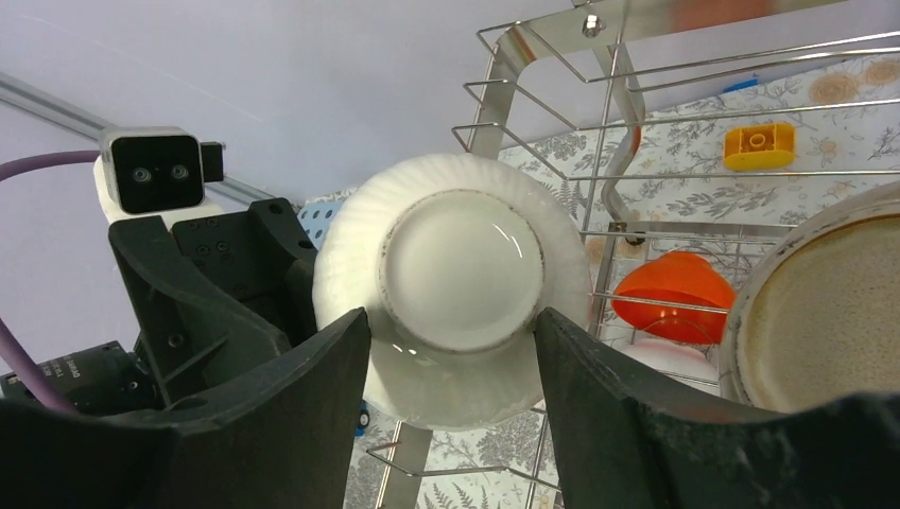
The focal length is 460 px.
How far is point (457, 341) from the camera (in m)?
0.14
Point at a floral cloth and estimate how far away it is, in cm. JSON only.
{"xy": [848, 138], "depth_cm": 45.8}
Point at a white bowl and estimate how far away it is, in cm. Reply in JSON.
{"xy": [451, 253], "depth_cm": 14.1}
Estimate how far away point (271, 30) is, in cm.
49.6
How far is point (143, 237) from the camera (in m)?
0.20
